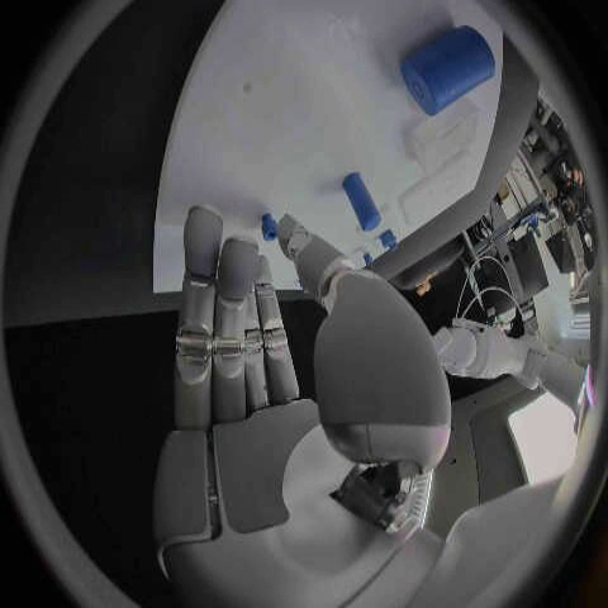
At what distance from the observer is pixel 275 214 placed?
135mm

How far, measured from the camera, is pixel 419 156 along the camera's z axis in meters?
0.12

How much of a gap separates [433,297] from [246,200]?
3.07m

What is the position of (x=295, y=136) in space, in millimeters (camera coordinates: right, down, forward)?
(-2, -79, 82)

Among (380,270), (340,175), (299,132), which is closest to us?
(299,132)

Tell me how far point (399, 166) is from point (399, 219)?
4.52 inches

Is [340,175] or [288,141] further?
[340,175]

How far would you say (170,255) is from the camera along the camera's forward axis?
12.7 cm

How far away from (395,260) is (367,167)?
1.400ft

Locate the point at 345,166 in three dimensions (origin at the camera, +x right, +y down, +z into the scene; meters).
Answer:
(0.036, -0.085, 0.114)

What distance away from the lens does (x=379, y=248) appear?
0.32 meters

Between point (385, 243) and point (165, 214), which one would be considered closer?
point (165, 214)

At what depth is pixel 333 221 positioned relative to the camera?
0.18 m

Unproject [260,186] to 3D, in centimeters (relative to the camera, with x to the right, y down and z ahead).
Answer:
(-2.7, -6.4, 10.5)

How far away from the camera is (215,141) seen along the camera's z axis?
67mm

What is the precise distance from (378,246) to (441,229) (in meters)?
0.27

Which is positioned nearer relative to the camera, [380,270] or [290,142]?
[290,142]

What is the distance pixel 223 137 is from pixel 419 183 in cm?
21.8

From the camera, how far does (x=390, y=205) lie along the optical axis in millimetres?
190

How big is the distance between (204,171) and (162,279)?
127 millimetres

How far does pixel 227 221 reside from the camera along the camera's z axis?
121 mm

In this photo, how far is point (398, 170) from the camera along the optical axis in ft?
0.45

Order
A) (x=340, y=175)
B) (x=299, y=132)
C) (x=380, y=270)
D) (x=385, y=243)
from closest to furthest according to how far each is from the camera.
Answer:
(x=299, y=132) < (x=340, y=175) < (x=385, y=243) < (x=380, y=270)
